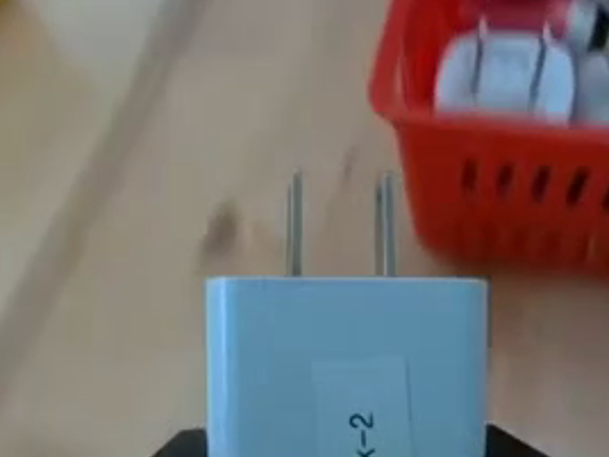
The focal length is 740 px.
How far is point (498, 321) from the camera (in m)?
0.172
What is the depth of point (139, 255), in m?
0.190
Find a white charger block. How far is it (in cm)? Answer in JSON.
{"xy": [514, 73], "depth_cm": 15.5}
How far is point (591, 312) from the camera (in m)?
0.171
